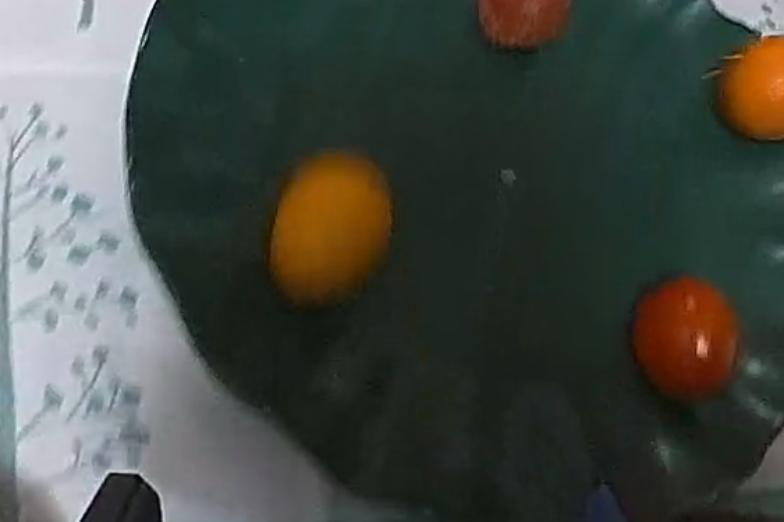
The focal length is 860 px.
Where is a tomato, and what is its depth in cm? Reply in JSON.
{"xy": [681, 329], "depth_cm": 24.0}
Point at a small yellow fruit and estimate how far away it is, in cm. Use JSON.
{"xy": [333, 216], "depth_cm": 21.8}
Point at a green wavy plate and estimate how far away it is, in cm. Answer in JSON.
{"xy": [579, 171], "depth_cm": 28.1}
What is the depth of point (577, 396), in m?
0.25
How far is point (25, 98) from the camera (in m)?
0.25
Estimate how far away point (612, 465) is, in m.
0.24
